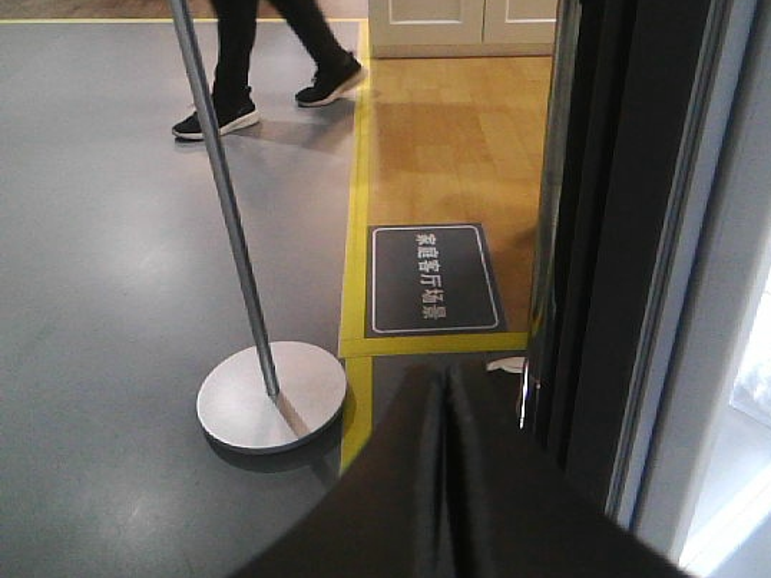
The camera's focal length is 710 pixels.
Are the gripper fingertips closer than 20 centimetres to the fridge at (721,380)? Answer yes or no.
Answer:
No.
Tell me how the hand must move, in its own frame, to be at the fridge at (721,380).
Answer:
Right by 16.1 centimetres / down by 15.5 centimetres / forward by 24.0 centimetres.
